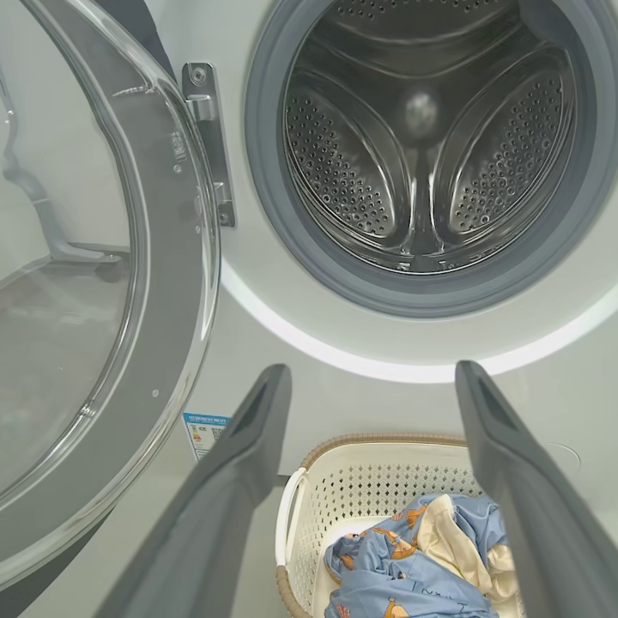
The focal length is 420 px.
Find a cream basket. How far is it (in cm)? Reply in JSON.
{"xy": [366, 489], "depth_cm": 49.0}
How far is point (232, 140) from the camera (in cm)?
35.6
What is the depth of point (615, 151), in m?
0.342
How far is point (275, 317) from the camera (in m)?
0.451
